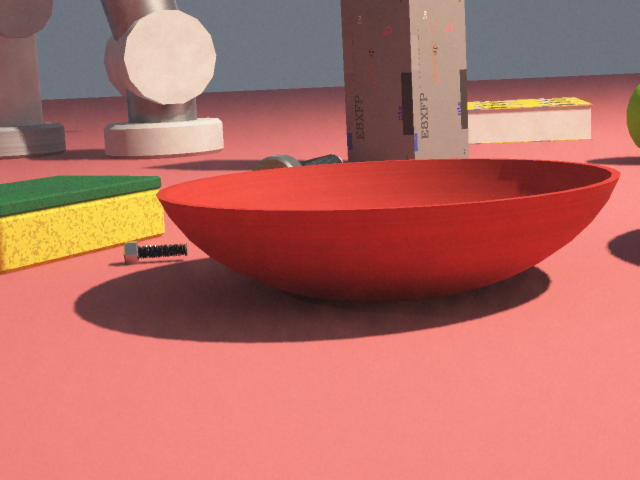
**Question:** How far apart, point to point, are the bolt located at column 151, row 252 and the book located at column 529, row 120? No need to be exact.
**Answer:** They're about 66 centimetres apart.

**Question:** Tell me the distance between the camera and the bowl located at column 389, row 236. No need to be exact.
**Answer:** About 32 centimetres.

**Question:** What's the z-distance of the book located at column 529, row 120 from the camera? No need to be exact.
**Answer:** 105 centimetres.

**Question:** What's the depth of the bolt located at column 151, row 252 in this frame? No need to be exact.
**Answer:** The bolt located at column 151, row 252 sits about 46 centimetres away.

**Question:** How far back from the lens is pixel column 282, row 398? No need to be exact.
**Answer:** Roughly 26 centimetres from the viewpoint.

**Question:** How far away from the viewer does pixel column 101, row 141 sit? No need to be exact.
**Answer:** Maybe 146 centimetres.

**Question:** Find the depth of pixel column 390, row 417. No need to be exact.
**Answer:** Approximately 24 centimetres.

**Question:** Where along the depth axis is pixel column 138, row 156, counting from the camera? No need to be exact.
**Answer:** Somewhere near 108 centimetres.

